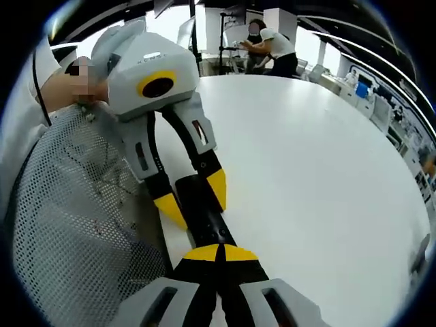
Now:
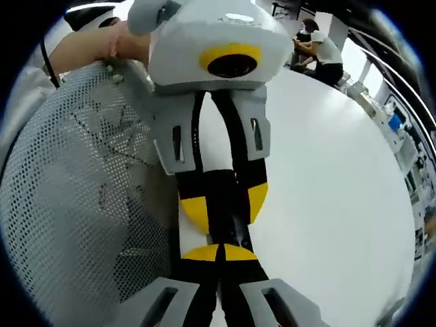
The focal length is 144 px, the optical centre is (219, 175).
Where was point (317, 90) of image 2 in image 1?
[273, 85]
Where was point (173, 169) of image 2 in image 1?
[142, 177]
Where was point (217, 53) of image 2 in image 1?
[145, 82]
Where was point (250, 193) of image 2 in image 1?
[210, 181]
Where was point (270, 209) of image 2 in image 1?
[242, 196]
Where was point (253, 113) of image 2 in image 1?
[193, 116]
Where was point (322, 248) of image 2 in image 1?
[310, 219]
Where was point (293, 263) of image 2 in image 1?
[282, 241]
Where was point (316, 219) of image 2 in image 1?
[293, 193]
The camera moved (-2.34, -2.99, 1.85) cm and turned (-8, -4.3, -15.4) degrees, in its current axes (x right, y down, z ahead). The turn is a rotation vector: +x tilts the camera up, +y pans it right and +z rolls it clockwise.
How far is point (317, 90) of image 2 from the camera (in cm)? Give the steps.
In image 1: (273, 85)
Lens distortion: too large to triangulate
Estimated depth ≈ 41.3 cm
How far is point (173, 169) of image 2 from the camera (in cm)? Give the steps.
In image 1: (142, 177)
Lens distortion: too large to triangulate
Estimated depth ≈ 10.3 cm
